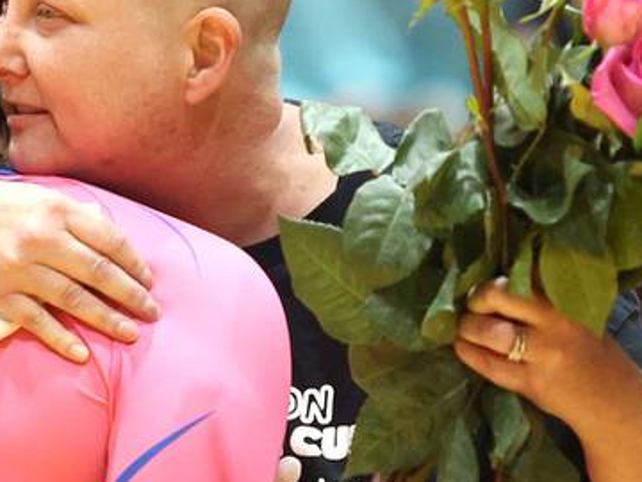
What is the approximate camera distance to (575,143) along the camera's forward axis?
353cm

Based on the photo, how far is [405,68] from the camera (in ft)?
29.4

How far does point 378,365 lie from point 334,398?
0.39 metres

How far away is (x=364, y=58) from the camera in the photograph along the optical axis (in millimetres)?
8980

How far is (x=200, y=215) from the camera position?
4225 mm

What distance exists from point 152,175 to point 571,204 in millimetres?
696

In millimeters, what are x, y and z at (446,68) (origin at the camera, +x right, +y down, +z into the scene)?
(240, -329, 8850)

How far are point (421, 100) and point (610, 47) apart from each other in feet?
17.5

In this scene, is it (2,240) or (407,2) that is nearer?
(2,240)

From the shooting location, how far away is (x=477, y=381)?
381 centimetres

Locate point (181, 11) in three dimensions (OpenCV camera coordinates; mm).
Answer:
(-118, -194, 3909)

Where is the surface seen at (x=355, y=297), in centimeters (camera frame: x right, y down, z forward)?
(3, 5, 373)

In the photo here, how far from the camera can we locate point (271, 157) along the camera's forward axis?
4262 millimetres

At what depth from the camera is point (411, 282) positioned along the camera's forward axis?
3.71 meters

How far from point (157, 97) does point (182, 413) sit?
434 mm

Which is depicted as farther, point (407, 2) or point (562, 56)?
point (407, 2)

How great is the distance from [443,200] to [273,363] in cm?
26

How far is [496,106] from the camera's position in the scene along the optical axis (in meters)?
3.60

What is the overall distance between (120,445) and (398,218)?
282mm

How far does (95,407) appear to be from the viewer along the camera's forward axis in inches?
144
